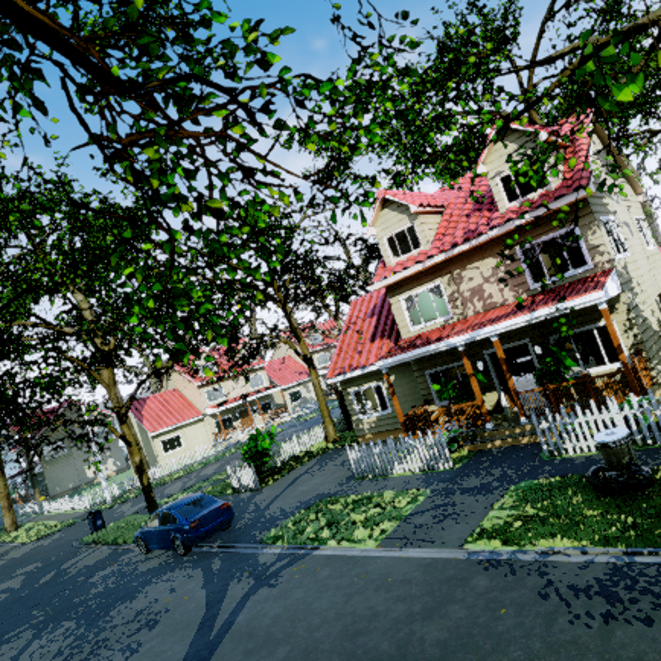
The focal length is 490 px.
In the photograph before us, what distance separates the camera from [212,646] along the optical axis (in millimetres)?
9298

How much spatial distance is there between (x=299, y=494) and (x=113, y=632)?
7.25 metres

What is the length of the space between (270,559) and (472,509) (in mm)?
5338

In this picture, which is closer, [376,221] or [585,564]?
[585,564]

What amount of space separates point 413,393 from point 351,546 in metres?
9.40

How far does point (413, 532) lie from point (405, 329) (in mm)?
9120

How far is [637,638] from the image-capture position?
5.56m

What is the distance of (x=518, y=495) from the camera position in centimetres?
1058

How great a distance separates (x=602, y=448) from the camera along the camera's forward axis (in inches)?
364

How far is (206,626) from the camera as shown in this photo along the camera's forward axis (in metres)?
10.2

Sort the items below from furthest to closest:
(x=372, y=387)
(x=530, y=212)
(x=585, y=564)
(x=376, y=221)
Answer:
1. (x=372, y=387)
2. (x=376, y=221)
3. (x=530, y=212)
4. (x=585, y=564)

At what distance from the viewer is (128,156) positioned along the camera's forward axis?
371cm

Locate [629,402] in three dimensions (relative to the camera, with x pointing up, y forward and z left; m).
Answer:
(-1.80, 11.82, -7.55)

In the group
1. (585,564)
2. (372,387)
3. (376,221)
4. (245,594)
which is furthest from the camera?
(372,387)

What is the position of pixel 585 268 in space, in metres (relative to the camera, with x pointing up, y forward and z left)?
(1.86, 13.90, -7.63)

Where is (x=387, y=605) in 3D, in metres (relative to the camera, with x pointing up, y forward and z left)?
(-4.59, 8.39, -1.00)

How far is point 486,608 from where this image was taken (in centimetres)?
724

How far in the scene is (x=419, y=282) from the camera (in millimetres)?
17974

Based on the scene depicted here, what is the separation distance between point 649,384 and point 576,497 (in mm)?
5608

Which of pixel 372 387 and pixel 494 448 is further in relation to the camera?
pixel 372 387

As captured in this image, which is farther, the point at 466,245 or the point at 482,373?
the point at 482,373

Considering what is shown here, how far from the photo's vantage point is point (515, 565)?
8097 millimetres

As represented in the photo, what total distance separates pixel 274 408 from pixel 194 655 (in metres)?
43.9
